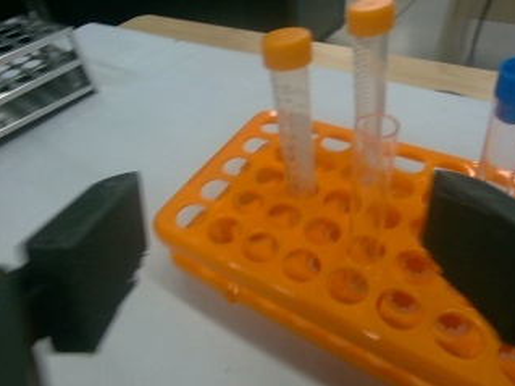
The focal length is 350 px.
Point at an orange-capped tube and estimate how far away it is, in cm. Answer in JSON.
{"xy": [286, 42], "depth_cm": 13.8}
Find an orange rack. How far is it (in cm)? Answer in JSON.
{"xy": [254, 238], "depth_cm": 17.7}
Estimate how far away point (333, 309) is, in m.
0.146
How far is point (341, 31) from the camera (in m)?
2.032
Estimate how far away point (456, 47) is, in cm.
138.1
